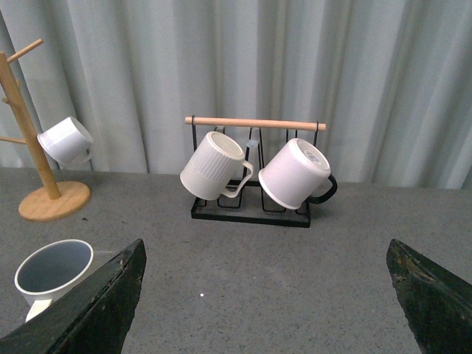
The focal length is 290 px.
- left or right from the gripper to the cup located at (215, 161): left
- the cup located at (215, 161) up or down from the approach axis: down
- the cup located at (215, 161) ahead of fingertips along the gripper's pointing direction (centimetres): 35.2
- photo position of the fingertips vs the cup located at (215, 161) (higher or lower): lower
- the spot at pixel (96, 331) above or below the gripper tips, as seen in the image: below
